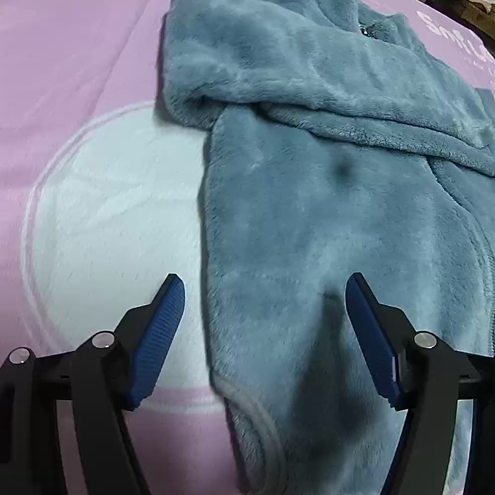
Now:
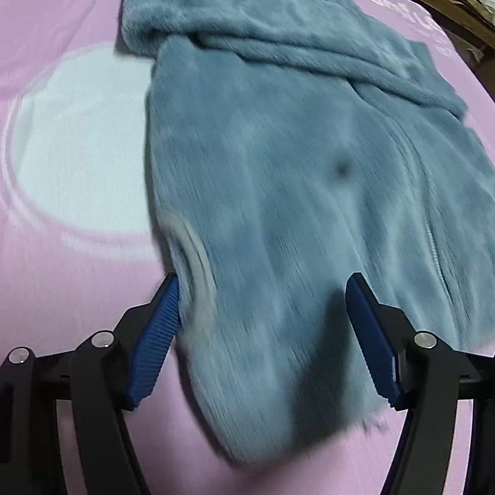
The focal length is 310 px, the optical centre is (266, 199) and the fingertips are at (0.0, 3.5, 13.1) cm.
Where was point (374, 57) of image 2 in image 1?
[453, 127]
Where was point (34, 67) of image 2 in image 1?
[55, 135]
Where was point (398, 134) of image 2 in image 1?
[470, 218]
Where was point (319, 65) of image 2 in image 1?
[399, 143]
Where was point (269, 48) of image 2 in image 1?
[347, 124]
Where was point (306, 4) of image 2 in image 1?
[379, 52]
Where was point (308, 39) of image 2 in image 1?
[388, 111]
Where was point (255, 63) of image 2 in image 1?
[329, 142]
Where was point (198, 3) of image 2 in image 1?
[260, 57]
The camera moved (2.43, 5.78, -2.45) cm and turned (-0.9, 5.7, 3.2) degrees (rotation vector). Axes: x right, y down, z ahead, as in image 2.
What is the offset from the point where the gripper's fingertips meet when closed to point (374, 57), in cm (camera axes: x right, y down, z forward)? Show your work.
Same point in image 1: (453, 127)
Lens distortion: too large to triangulate
Depth ≈ 23.9 cm
Right of the camera ≈ 9.4 cm
Down from the camera ≈ -12.4 cm
From the fingertips = (right, down, depth) - fingertips = (9.4, -12.4, 23.9) - (0.0, 3.5, 13.1) = (9.4, -15.9, 10.8) cm
Is that point where the fingertips would close? no
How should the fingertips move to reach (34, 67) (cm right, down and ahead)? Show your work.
Same point in image 1: (55, 135)
Lens distortion: too large to triangulate
Depth ≈ 14.7 cm
Right of the camera ≈ -15.3 cm
Down from the camera ≈ -8.7 cm
From the fingertips = (right, down, depth) - fingertips = (-15.3, -8.7, 14.7) - (0.0, 3.5, 13.1) = (-15.3, -12.2, 1.6) cm
Is that point where the fingertips would close? no
